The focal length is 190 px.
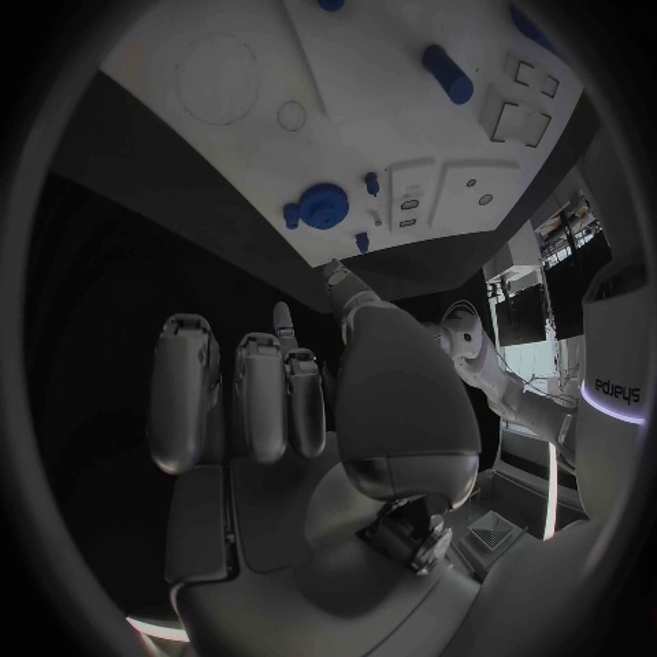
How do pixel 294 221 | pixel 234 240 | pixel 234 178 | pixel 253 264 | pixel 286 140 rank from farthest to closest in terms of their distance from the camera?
1. pixel 253 264
2. pixel 234 240
3. pixel 294 221
4. pixel 234 178
5. pixel 286 140

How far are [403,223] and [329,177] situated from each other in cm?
13.0

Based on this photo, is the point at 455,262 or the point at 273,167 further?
the point at 455,262

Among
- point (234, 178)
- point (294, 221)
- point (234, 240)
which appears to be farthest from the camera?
point (234, 240)

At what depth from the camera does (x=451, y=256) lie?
14.26 inches

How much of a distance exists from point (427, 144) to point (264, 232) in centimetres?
22.6

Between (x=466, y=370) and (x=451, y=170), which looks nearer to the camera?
(x=451, y=170)

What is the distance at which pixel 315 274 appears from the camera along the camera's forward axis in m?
0.404

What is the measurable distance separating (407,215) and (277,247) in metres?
0.205

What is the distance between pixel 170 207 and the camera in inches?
6.20

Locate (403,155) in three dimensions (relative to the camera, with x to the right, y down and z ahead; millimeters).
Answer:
(80, -141, 146)

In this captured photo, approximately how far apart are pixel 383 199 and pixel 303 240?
131 mm

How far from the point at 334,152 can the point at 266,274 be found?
26.9 cm

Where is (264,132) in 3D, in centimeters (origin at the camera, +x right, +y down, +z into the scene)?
(-5.0, -13.2, 11.6)

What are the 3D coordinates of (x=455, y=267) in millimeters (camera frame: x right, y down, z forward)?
(358, -132, 419)

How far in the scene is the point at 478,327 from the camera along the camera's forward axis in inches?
13.24

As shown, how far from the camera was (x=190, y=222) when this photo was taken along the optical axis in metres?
0.192

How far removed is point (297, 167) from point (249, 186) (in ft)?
0.180

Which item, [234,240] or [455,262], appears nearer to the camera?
[234,240]

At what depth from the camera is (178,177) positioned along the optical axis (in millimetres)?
129

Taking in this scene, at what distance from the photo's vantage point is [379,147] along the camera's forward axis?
139 millimetres

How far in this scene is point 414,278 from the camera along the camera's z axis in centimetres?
48.1

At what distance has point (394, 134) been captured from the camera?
0.413 feet
